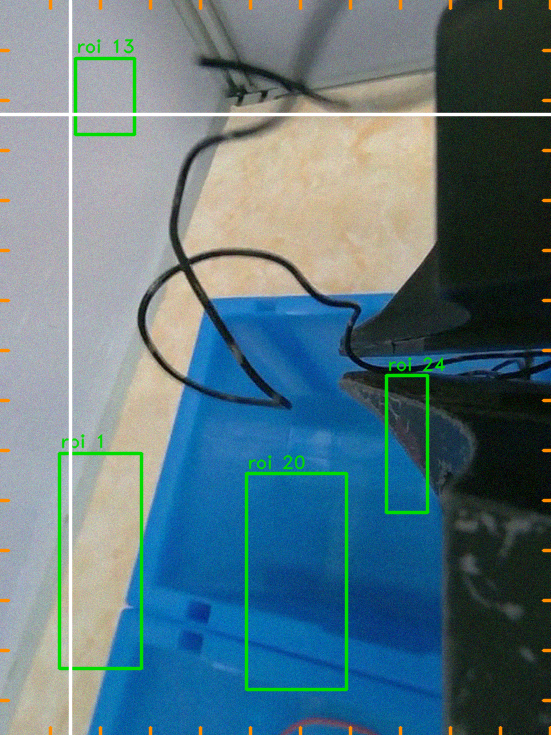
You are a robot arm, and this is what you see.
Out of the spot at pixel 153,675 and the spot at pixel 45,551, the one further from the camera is the spot at pixel 45,551.
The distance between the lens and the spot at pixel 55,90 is 14.7 inches.
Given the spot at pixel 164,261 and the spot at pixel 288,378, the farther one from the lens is the spot at pixel 164,261.
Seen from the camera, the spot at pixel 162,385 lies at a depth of 16.1 inches.
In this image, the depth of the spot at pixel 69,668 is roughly 13.4 inches.
